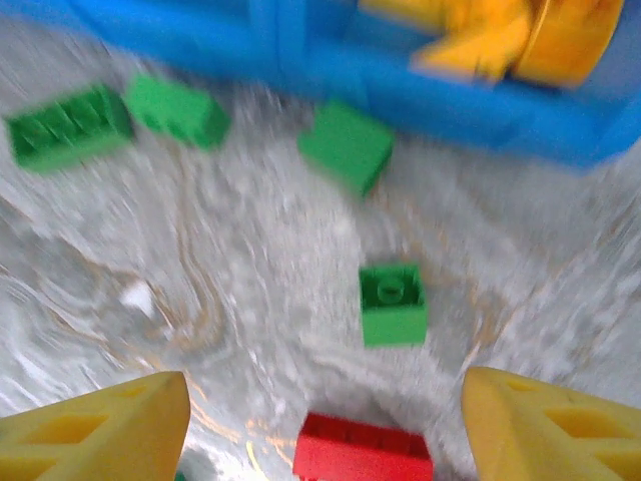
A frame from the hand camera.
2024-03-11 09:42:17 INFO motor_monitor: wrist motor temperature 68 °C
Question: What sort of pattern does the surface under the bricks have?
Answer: It has a marbled grey pattern with brownish veins running through it.

Question: Could you estimate how far the small green brick at pixel 393,304 is from the camera? Roughly is fine.
Answer: 19 centimetres.

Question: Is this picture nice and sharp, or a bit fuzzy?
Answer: It's rather fuzzy, with soft, blurred edges on the objects.

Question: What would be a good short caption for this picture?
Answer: Toy bricks scattered below a gripper

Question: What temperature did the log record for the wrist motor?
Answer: The log recorded a wrist motor temperature of 68 °C.

Question: Give me the depth of the red brick at pixel 363,452. Roughly is fine.
Answer: 18 centimetres.

